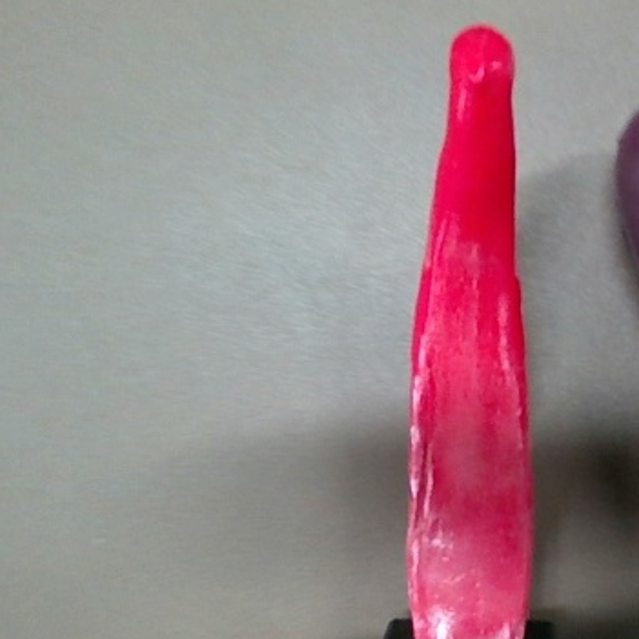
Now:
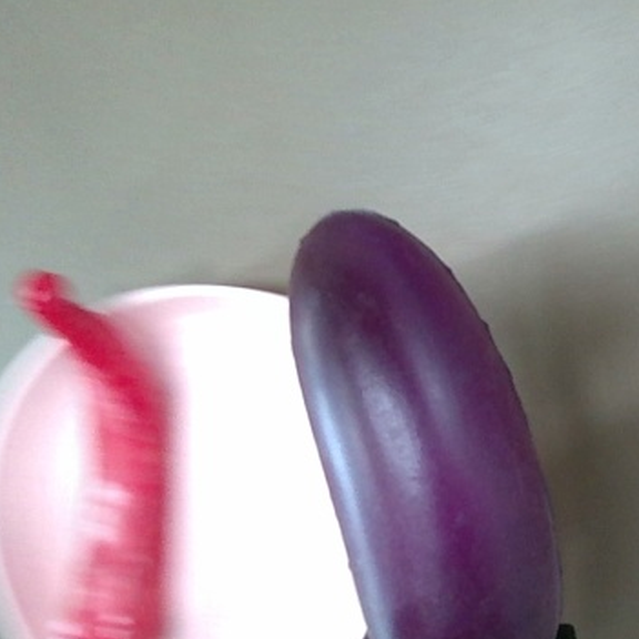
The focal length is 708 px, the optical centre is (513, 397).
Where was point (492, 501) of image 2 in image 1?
moved
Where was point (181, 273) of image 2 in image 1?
out of view
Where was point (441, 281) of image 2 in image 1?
moved
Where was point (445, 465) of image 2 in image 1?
moved
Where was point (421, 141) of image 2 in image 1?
out of view
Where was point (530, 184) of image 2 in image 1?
out of view
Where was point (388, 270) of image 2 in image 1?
moved
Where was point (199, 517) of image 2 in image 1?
out of view
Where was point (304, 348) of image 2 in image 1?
moved
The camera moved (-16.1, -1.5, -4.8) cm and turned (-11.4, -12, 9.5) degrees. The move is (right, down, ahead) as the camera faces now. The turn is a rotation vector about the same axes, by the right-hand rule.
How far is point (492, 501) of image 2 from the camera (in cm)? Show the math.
Same point in image 1: it moved, so can't triangulate
Estimated depth ≈ 11.9 cm
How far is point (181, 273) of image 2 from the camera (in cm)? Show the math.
Same point in image 1: out of view, so can't triangulate
Estimated depth ≈ 24.2 cm
